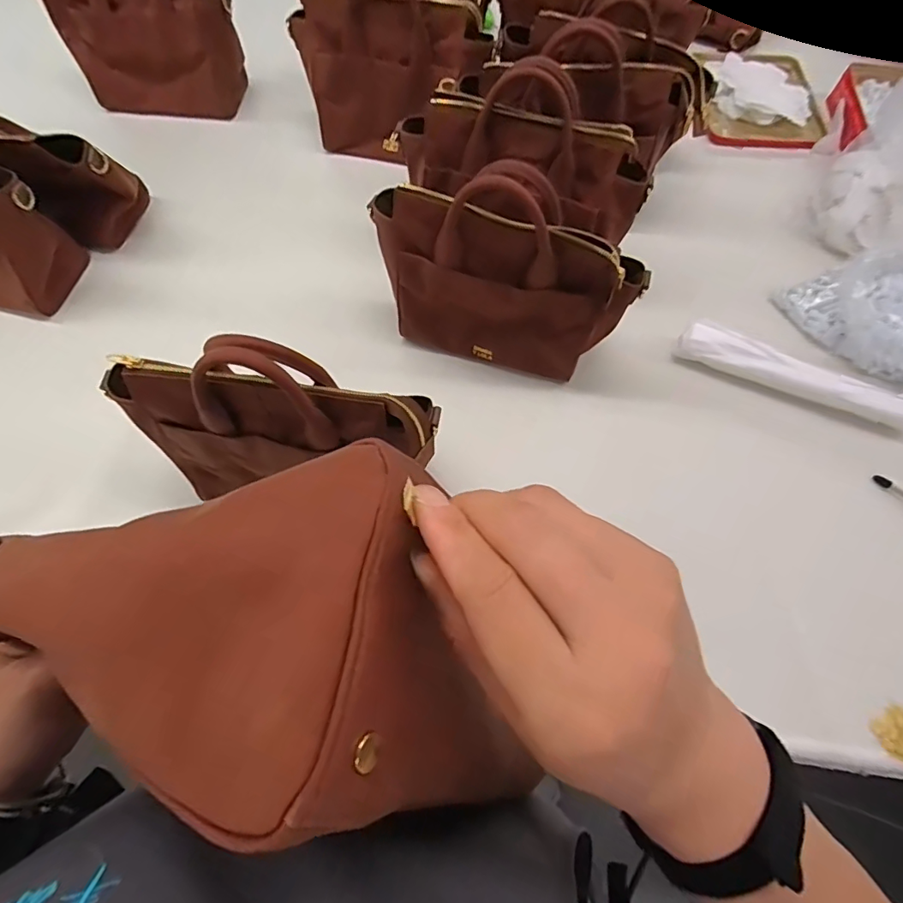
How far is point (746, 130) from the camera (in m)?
0.877
